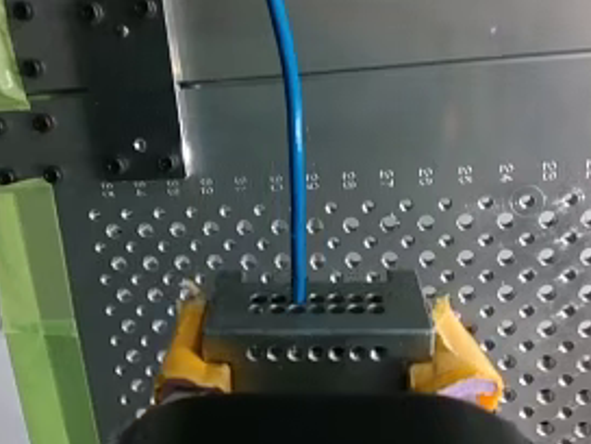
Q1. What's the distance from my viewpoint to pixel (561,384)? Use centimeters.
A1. approx. 35.2 centimeters

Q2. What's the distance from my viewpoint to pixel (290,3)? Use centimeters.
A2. approx. 32.9 centimeters

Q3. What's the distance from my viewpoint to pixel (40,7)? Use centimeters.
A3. approx. 35.7 centimeters

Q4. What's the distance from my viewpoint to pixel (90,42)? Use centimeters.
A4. approx. 35.3 centimeters

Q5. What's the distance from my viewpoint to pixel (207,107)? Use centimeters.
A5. approx. 35.3 centimeters

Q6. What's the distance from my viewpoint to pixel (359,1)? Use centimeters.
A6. approx. 32.2 centimeters

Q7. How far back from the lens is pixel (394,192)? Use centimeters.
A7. approx. 34.3 centimeters

